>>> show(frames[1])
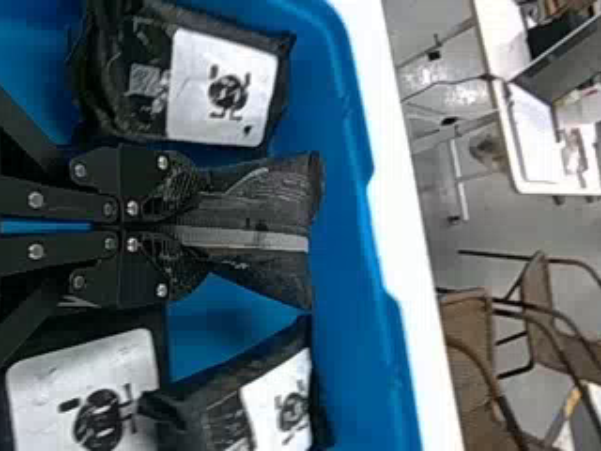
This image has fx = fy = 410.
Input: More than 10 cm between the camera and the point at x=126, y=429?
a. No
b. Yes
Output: b. Yes
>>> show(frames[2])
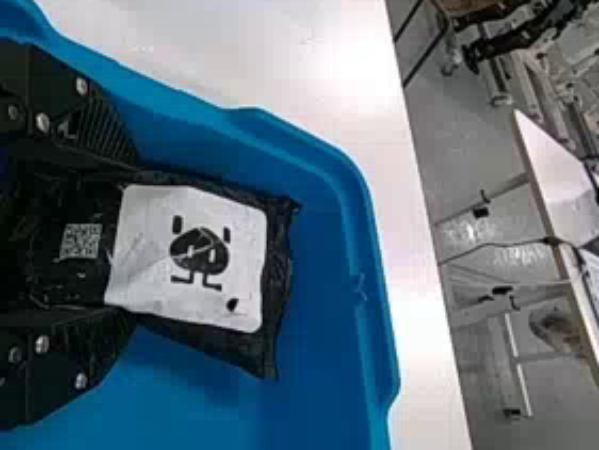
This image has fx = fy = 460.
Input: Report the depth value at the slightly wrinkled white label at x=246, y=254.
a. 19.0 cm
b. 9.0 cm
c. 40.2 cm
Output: a. 19.0 cm
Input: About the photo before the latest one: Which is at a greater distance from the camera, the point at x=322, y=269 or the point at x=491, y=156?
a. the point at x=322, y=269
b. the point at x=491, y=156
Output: b. the point at x=491, y=156
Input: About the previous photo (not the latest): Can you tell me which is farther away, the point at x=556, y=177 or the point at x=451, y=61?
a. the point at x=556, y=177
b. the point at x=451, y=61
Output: b. the point at x=451, y=61
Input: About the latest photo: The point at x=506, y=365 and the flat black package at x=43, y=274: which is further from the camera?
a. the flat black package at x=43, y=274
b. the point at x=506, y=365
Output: b. the point at x=506, y=365
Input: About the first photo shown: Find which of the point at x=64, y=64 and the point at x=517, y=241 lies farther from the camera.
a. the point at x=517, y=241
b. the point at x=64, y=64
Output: a. the point at x=517, y=241
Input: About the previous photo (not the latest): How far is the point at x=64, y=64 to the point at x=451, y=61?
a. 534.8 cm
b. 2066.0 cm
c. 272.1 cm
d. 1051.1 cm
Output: c. 272.1 cm
